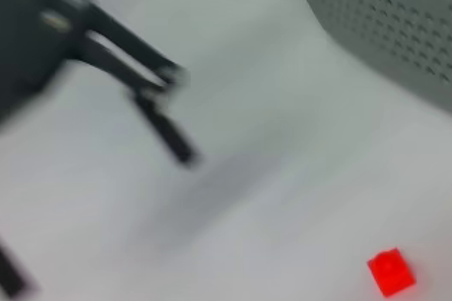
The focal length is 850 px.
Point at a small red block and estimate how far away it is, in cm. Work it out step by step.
Position in the image: (393, 274)
Endpoints: (382, 253), (400, 290)
Apparent size = √((400 - 382)² + (290 - 253)²) = 41 px
Actual size ≈ 1.8 cm
Distance from the camera = focal length · actual size / apparent size = 850 · 1.8 / 41 = 37.3 cm
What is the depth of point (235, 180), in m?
0.508
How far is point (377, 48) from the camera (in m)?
0.481
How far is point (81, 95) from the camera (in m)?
0.692
